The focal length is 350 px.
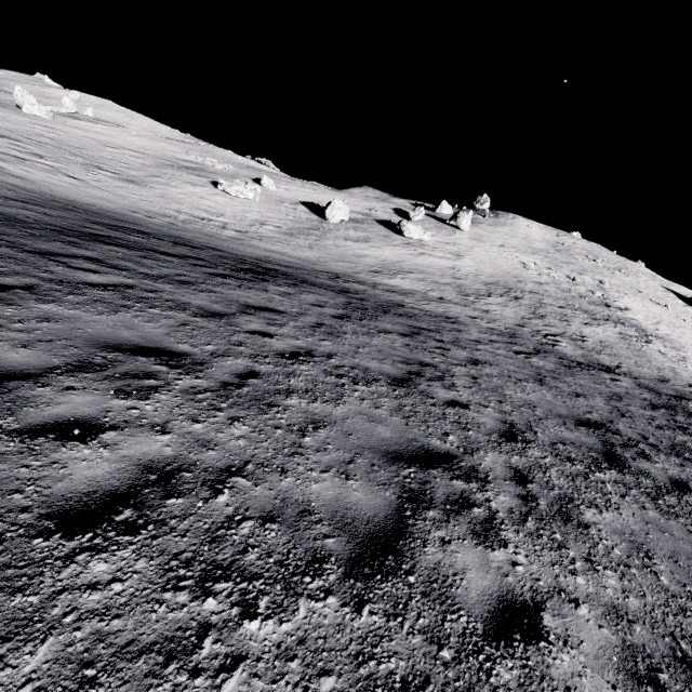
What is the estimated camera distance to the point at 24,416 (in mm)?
3129

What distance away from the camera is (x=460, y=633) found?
8.17ft

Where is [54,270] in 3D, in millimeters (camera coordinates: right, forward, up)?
(-5757, 6836, 1485)

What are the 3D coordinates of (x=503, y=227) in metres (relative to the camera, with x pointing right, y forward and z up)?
(25.18, 55.38, 18.95)

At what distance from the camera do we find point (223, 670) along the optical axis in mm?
1892

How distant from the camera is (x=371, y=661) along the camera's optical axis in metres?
2.15

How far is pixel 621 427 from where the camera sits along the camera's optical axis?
27.4 feet

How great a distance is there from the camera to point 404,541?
3121 millimetres

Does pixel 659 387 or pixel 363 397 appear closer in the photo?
pixel 363 397

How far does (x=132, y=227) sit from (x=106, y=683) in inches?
652

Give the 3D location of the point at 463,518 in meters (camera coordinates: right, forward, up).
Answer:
(1.24, 3.64, -1.82)

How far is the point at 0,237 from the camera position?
7816mm

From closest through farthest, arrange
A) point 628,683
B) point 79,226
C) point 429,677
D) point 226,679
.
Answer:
point 226,679 < point 429,677 < point 628,683 < point 79,226

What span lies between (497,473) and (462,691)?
2.92 meters

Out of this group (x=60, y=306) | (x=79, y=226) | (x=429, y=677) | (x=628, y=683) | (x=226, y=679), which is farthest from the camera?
(x=79, y=226)

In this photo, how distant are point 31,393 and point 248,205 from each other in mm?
30231

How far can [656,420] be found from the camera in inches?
392

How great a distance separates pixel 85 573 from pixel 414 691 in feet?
6.95

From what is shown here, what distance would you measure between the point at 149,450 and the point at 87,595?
4.34ft

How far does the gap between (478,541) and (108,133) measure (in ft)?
168

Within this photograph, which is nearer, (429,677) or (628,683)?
(429,677)

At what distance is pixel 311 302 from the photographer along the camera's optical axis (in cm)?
1123

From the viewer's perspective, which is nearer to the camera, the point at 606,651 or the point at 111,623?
the point at 111,623
